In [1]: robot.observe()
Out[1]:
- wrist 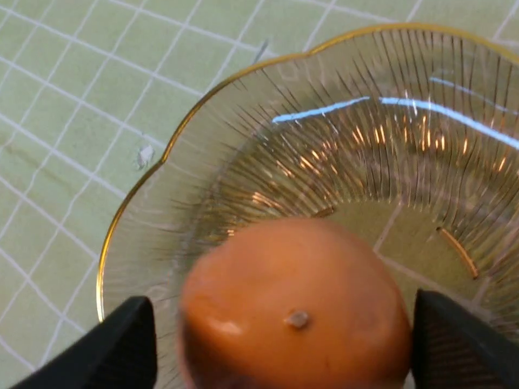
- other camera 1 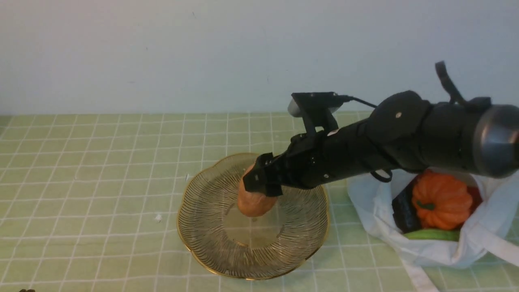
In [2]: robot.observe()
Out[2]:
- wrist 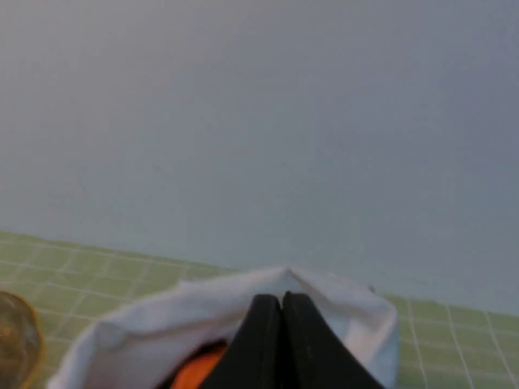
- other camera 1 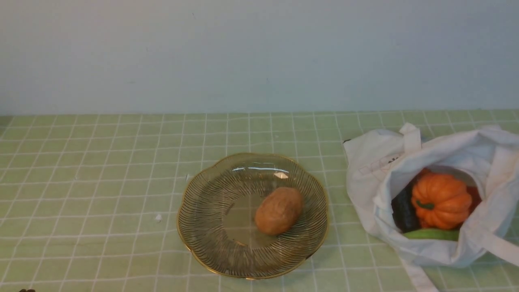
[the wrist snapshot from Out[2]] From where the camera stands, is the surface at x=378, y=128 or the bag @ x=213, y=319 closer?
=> bag @ x=213, y=319
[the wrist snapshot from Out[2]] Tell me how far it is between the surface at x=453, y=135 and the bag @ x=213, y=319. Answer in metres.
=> 0.318
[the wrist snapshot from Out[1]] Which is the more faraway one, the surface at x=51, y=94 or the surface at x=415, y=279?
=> surface at x=51, y=94
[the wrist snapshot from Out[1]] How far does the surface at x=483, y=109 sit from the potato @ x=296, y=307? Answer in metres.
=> 0.152
